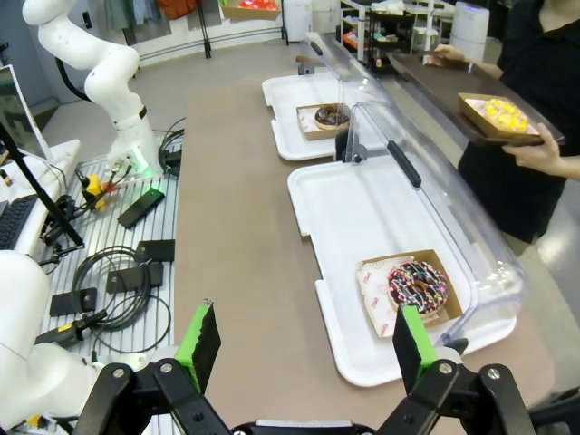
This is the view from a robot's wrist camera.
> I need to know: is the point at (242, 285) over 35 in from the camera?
no
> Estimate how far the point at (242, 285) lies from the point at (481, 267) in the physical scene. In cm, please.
37.2 cm
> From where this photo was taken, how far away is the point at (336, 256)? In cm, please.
56.2 cm
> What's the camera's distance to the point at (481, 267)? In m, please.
0.327 m
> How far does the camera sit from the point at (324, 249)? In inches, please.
22.7 in
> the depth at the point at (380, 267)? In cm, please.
51.4 cm
